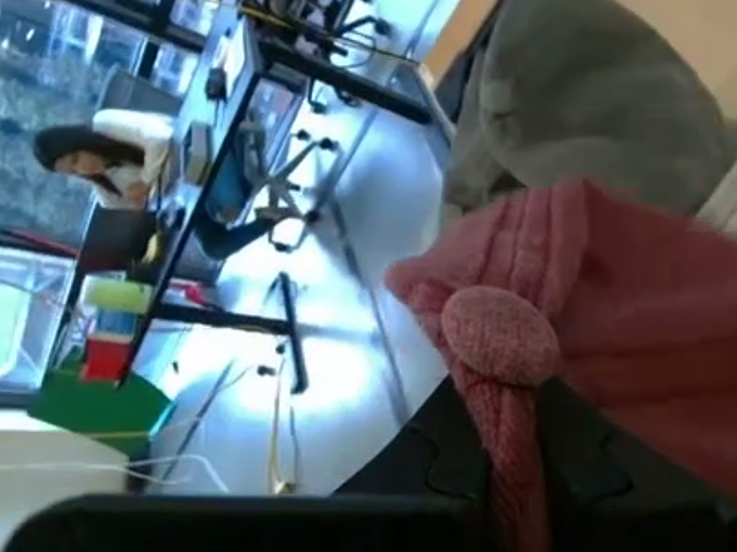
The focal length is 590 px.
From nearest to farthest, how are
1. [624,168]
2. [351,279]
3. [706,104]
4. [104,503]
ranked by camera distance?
[104,503]
[624,168]
[706,104]
[351,279]

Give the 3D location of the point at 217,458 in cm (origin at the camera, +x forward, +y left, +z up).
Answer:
(362.0, 87.5, -107.9)

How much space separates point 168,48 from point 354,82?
1489mm

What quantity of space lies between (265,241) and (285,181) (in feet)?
1.575

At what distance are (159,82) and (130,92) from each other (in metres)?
0.378

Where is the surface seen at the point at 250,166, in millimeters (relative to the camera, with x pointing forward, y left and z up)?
(2956, 559, 532)

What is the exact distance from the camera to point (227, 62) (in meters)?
1.956

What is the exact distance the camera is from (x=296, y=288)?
3254 millimetres

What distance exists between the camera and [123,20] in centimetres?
297.9

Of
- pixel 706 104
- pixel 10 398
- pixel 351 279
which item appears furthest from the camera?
pixel 10 398

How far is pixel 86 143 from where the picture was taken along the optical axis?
2733mm

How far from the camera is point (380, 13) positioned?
9.417 feet

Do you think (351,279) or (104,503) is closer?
(104,503)

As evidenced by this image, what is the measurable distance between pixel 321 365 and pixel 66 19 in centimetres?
211.8

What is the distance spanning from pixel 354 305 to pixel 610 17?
7.779 feet

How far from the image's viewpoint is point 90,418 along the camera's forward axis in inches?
176.18

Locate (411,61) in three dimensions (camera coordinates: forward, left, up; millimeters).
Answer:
(2558, -192, 936)

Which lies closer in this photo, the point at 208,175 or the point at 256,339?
the point at 208,175

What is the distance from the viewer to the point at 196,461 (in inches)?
155.56

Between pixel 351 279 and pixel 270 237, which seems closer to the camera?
pixel 351 279

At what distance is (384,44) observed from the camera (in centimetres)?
278.0

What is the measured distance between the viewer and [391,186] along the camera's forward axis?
259.7 cm

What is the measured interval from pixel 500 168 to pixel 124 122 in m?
2.731
